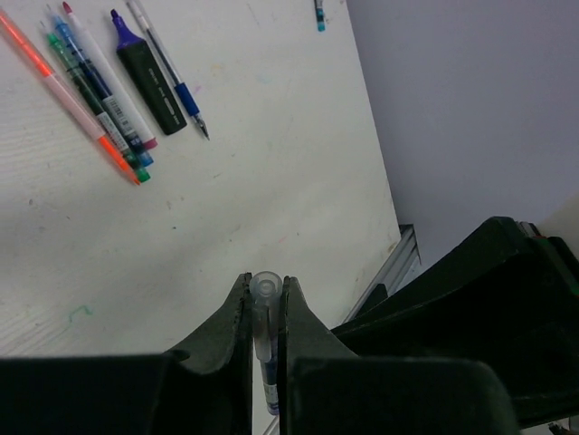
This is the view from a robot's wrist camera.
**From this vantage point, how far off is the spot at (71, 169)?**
The picture puts the spot at (71, 169) at a depth of 24.7 cm.

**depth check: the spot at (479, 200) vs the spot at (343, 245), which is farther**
In this photo, of the spot at (479, 200) and the spot at (343, 245), the more distant one is the spot at (479, 200).

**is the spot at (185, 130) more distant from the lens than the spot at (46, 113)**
Yes.

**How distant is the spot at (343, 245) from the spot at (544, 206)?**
In the real scene, the spot at (544, 206) and the spot at (343, 245) are separated by 36.7 cm, point to point.

